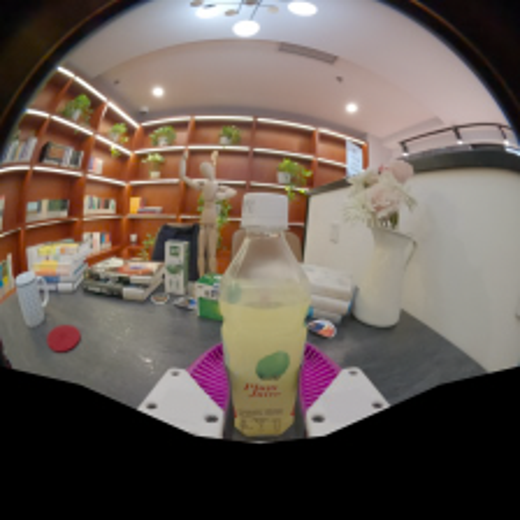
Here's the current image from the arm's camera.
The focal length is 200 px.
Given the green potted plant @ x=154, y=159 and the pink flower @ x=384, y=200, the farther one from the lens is the green potted plant.
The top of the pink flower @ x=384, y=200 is 293 mm above the table.
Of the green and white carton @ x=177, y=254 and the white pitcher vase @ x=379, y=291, the green and white carton is less tall.
